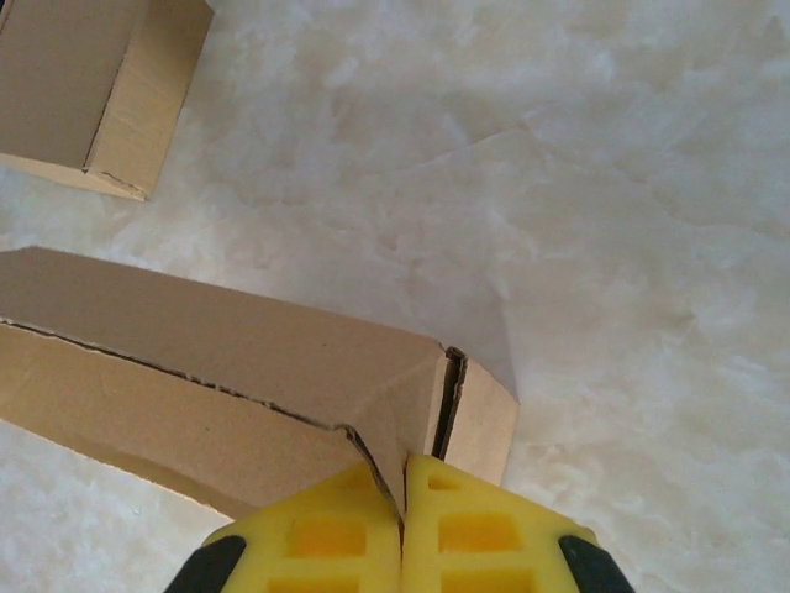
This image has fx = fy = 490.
What about the box located at (x=96, y=71), within 30 inches of the jaw tips? Reply YES or NO.

YES

